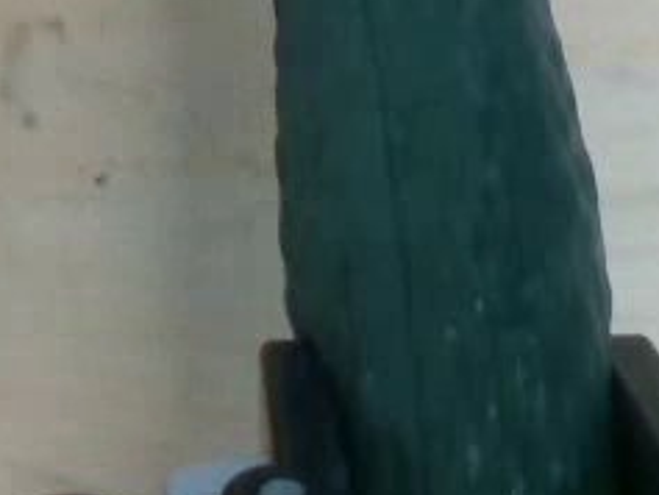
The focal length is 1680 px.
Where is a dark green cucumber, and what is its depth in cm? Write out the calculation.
Location: (440, 190)
Edge pixels: (279, 150), (574, 114)
Size in the image = √((574 − 279)² + (150 − 114)²) = 297 px
True size ≈ 3.3 cm
Distance from the camera = focal length × true size ÷ size in the image = 1680 × 3.3 ÷ 297 = 18.7 cm
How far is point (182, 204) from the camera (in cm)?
28.3
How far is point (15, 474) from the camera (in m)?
0.271
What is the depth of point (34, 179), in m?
0.288
